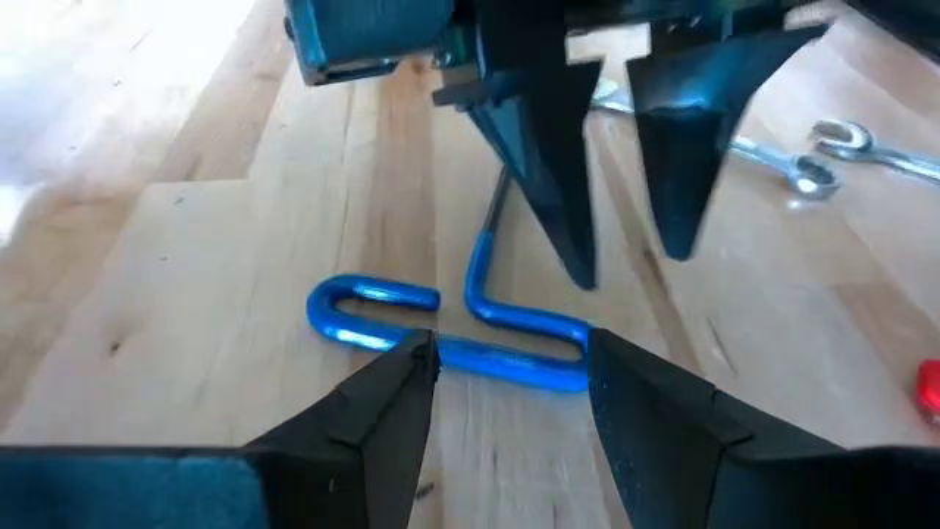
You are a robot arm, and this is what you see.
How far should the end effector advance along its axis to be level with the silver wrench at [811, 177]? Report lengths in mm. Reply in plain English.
About 121 millimetres.

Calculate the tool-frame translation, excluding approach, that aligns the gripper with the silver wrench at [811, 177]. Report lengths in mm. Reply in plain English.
To line the gripper up with the silver wrench at [811, 177] in its own frame, it should move 144 millimetres right and 21 millimetres up.

